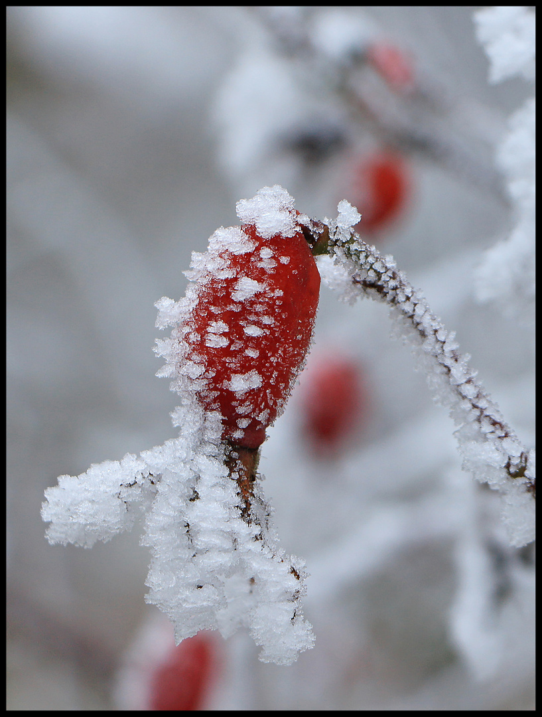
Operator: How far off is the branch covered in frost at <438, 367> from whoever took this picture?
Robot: About 0.056 m.
